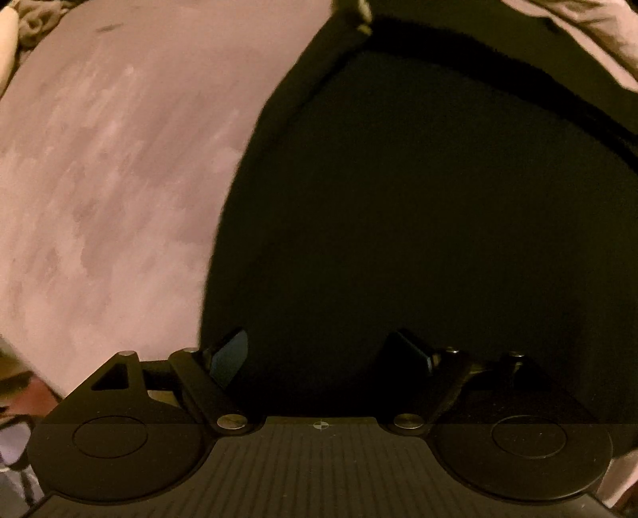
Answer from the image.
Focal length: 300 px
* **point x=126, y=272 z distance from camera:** 6.3in
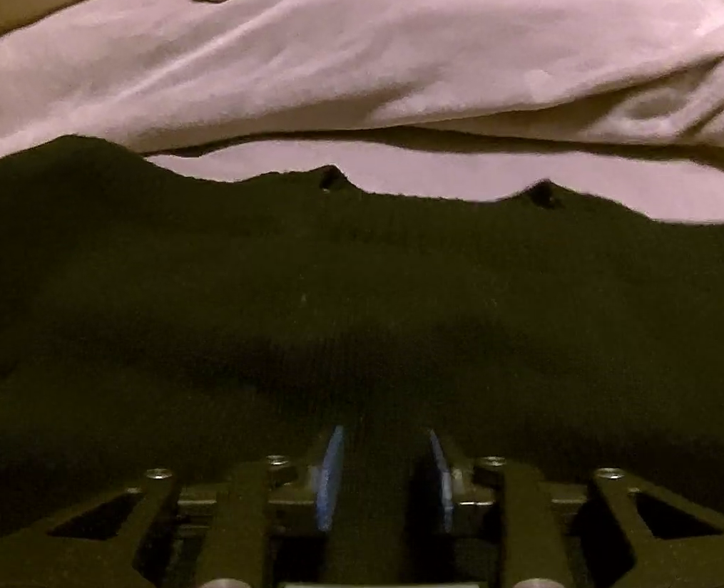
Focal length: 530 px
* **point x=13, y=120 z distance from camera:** 16.3in
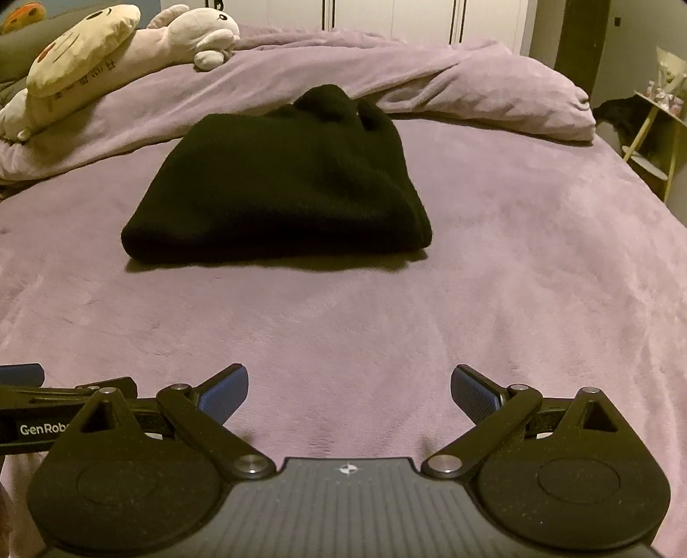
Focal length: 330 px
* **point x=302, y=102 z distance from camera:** 15.7in
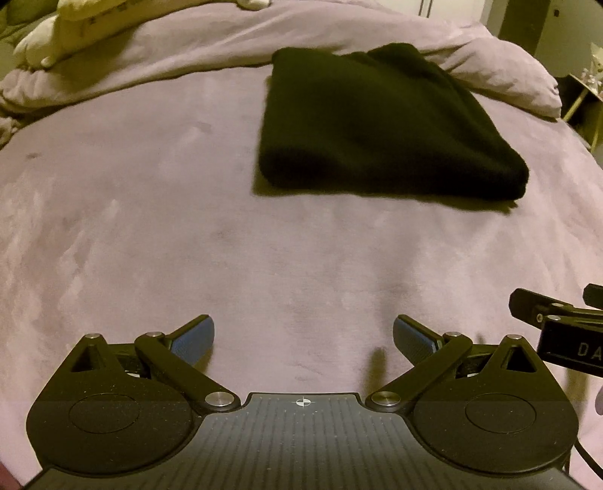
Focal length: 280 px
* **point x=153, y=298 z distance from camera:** 6.4in
